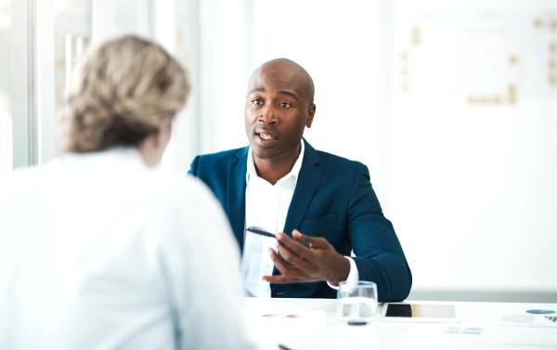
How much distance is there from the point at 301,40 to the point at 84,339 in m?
9.05

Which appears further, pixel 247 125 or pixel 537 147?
pixel 537 147

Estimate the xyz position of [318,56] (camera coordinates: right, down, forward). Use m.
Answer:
(0.31, -0.91, 11.51)

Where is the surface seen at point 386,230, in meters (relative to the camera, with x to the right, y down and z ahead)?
(0.39, 0.20, 5.44)

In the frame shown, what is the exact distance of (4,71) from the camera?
18.8ft

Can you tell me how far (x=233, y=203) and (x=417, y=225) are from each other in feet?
21.0

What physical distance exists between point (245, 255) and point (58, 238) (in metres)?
2.83

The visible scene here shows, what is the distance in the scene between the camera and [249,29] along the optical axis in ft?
38.1

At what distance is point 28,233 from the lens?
2649 mm

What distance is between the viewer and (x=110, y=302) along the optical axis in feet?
8.45

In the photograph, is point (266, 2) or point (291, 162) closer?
point (291, 162)

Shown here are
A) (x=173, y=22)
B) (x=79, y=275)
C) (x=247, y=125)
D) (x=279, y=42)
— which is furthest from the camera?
(x=279, y=42)

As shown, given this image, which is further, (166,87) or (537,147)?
(537,147)

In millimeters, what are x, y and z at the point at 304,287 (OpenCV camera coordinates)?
(92, 390, 5232)

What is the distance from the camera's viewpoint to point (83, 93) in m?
2.70

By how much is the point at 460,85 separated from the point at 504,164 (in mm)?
698

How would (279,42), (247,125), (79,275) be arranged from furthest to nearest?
(279,42) → (247,125) → (79,275)

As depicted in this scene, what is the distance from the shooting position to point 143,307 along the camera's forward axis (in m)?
2.61

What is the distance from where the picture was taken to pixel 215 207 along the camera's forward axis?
8.71ft

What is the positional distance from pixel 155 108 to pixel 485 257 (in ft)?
30.3

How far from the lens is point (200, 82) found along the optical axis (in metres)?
11.0

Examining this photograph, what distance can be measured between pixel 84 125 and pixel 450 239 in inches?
364

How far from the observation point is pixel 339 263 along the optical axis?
466 cm
